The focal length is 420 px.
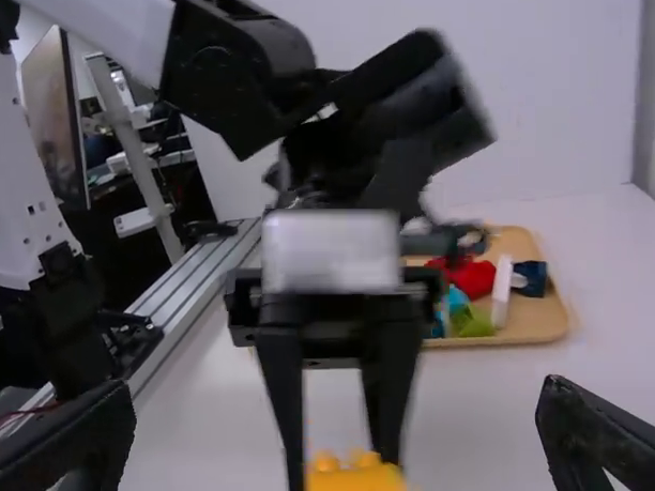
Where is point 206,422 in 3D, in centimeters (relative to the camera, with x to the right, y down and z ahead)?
(-12.7, 18.5, 43.8)

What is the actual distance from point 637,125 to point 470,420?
0.60m

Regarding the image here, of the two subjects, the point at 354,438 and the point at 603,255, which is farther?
the point at 603,255

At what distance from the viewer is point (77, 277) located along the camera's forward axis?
16.15 inches

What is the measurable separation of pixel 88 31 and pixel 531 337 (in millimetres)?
442

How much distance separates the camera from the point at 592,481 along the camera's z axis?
7.9cm

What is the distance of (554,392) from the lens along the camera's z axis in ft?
0.28

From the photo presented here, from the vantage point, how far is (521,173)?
0.73 m

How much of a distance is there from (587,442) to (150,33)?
242 millimetres

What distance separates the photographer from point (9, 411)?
0.53 metres

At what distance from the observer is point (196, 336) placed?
59.5 cm

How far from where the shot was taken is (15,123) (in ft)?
1.11

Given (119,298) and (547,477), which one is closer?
(547,477)

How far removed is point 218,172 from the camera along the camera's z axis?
0.89 m

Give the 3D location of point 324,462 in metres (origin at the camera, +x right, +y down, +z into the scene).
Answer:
(-0.001, 0.077, 0.147)

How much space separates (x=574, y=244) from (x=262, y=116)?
527mm

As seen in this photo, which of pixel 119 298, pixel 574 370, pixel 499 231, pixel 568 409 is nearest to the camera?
pixel 568 409

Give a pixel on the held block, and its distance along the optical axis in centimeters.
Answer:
(356,481), 13.7 centimeters
